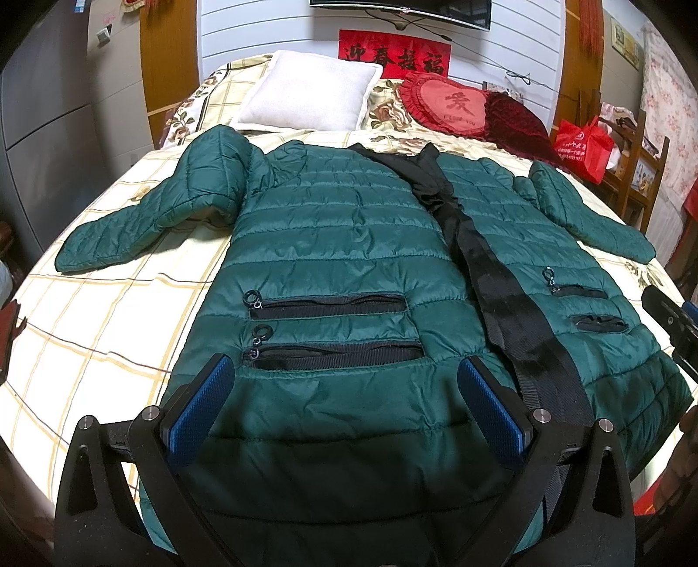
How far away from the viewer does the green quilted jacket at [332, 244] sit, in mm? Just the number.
236
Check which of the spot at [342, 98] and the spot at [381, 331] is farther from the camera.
spot at [342, 98]
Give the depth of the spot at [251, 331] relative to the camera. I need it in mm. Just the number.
174
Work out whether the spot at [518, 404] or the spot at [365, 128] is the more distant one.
spot at [365, 128]
